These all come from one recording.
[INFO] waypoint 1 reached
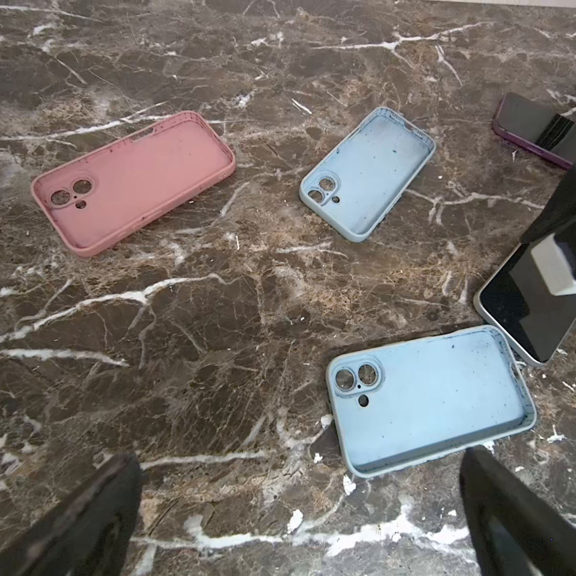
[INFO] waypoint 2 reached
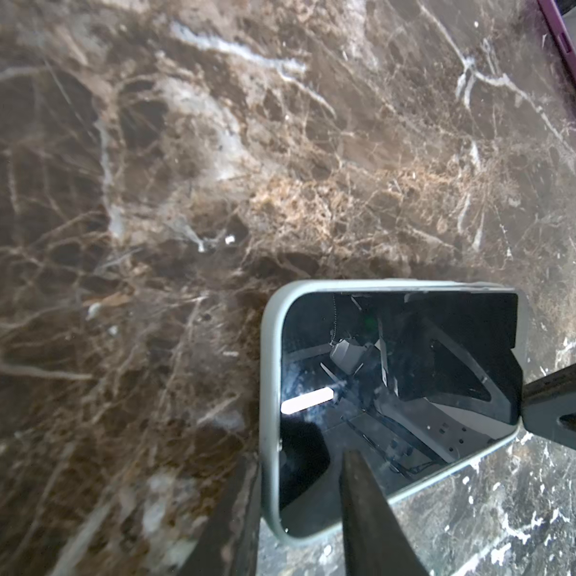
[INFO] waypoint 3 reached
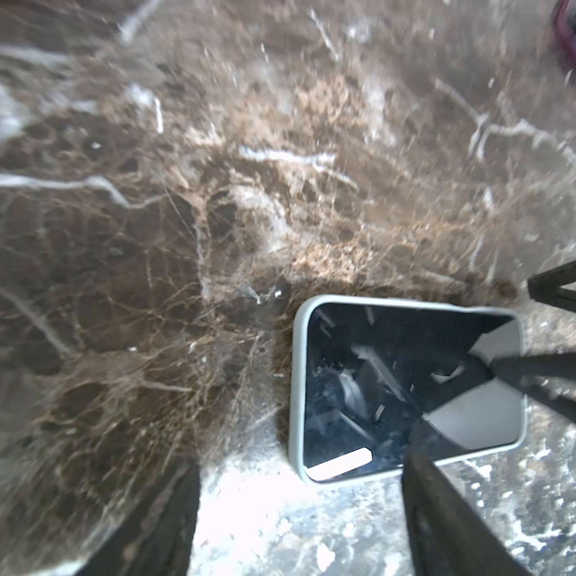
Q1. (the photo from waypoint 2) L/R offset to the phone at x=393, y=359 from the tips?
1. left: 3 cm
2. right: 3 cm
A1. 2

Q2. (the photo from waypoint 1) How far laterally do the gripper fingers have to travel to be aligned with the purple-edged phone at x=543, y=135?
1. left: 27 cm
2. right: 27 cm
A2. 2

